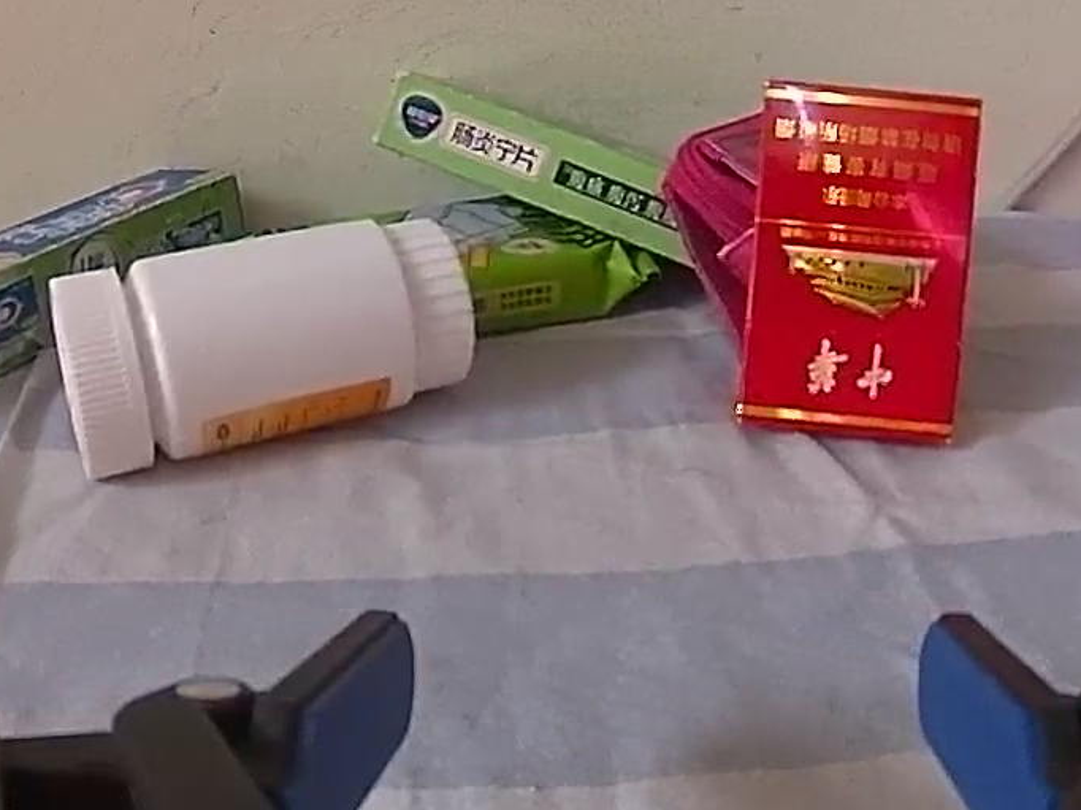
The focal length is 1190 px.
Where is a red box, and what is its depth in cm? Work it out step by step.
Location: (863, 210)
Edges: (845, 432), (873, 92)
Size in pixels = √((873 - 845)² + (432 - 92)²) = 341 px
Actual size ≈ 8.6 cm
Distance from the camera = focal length × actual size / size in pixels = 1190 × 8.6 / 341 = 30.0 cm
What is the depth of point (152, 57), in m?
0.41
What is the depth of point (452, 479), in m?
0.28
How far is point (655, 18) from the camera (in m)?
0.45
